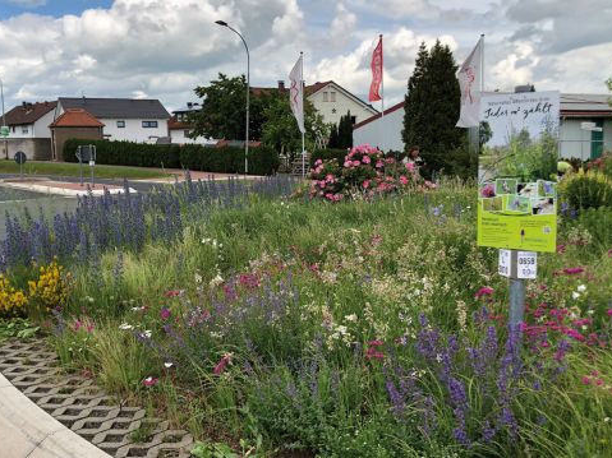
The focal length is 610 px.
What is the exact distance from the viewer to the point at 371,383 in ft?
10.4

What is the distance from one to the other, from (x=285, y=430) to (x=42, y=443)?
1.32 m

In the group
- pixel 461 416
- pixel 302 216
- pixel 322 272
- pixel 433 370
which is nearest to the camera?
pixel 461 416

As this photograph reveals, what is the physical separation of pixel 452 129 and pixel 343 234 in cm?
2136

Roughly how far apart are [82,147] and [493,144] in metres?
25.6

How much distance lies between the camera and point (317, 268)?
5.11m

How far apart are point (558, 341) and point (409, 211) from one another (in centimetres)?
435

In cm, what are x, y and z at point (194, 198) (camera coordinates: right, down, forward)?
(-161, -45, 885)

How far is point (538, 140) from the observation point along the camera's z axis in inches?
128

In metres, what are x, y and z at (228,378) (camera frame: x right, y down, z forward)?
(-0.43, 0.81, 3.33)

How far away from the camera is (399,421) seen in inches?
104

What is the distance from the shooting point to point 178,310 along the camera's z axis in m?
4.47

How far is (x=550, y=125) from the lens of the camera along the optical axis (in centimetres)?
332

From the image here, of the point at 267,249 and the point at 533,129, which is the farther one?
the point at 267,249

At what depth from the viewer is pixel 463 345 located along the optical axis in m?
3.16

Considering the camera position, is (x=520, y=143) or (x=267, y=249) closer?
(x=520, y=143)

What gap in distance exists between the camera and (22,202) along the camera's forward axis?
777cm

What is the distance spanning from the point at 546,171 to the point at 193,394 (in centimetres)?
227

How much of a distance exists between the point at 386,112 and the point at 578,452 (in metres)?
40.2

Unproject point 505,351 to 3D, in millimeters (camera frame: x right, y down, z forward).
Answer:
(983, 606, 3089)

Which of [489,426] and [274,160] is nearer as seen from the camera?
[489,426]

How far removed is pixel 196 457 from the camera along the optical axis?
117 inches

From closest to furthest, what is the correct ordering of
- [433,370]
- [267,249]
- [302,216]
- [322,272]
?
[433,370] → [322,272] → [267,249] → [302,216]
